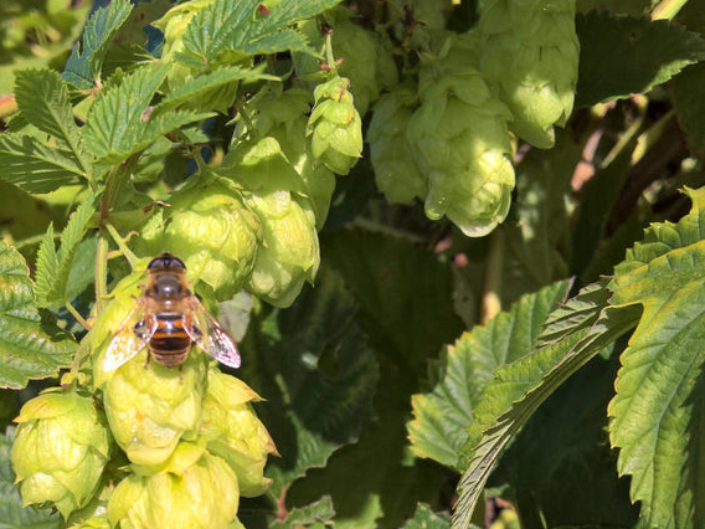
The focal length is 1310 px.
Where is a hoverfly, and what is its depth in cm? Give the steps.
Position in the image: (169, 323)
Edges: (112, 335), (221, 325)
Span in pixels = √((221 - 112)² + (335 - 325)²) = 109 px
True span ≈ 1.5 cm
Depth = focal length × true span / span in pixels = 1310 × 1.5 / 109 = 18.0 cm
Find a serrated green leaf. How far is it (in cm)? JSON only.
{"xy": [704, 323], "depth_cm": 18.4}
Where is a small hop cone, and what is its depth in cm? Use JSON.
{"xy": [530, 45], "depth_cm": 21.6}
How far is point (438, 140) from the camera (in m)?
0.214
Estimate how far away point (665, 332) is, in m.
0.186
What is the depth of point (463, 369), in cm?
26.7
